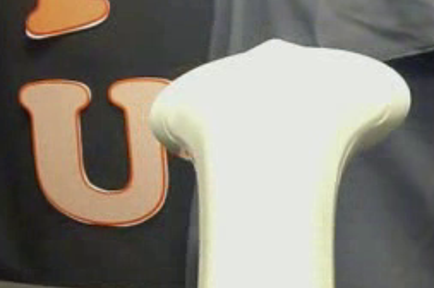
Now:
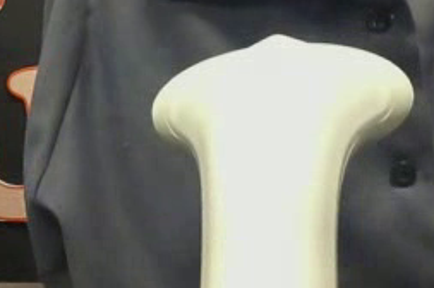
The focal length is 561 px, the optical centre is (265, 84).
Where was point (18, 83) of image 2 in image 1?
[119, 93]
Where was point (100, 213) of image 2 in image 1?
hidden
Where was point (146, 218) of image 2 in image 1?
hidden
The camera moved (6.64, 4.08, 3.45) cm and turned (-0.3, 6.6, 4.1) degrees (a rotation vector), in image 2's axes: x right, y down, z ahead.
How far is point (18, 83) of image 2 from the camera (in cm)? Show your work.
Same point in image 1: (119, 93)
Lens distortion: too large to triangulate
Depth by eye ≈ 98.8 cm
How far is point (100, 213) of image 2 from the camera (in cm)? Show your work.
Same point in image 1: hidden, so can't triangulate
Depth by eye ≈ 29.9 cm
